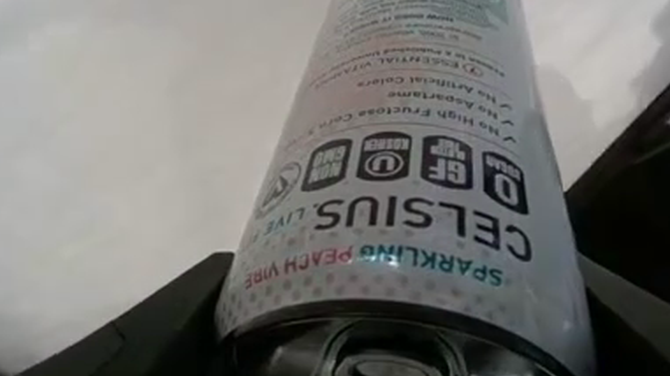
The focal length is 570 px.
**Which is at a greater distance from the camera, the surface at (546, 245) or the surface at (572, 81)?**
The surface at (572, 81).

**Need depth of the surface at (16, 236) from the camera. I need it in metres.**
Approx. 0.269 m.

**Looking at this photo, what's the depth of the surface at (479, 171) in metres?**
Approx. 0.077 m.

